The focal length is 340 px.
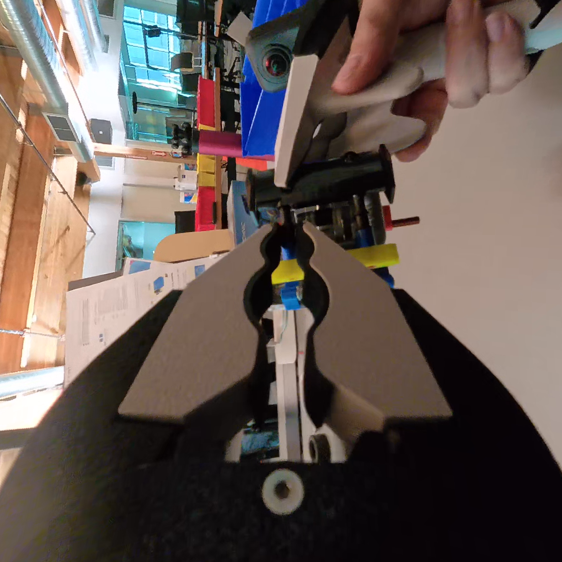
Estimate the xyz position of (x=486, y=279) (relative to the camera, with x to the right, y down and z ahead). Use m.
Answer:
(0.162, -0.002, 0.265)

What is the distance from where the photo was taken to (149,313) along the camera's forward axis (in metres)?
0.089

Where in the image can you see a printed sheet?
[127, 297]

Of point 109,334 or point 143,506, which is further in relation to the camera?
point 109,334

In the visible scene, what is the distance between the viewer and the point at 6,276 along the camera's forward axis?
5.004 m

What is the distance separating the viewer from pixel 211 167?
7.064 ft

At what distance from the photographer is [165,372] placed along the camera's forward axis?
0.074 meters

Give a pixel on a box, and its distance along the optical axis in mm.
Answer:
(238, 223), 609 mm

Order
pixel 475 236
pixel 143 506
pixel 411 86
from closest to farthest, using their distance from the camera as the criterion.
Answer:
pixel 143 506
pixel 411 86
pixel 475 236

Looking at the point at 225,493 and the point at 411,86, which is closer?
the point at 225,493

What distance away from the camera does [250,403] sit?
0.073 m

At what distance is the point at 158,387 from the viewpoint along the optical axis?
7.1 centimetres

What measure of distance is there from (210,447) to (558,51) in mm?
297

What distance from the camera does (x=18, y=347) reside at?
4894 mm

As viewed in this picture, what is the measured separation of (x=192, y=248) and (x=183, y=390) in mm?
678

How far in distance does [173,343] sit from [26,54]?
5.591 meters

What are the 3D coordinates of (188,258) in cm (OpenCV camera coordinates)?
(-19.7, -5.2, 71.7)

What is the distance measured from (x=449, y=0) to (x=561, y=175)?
129mm

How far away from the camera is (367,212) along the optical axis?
147 millimetres
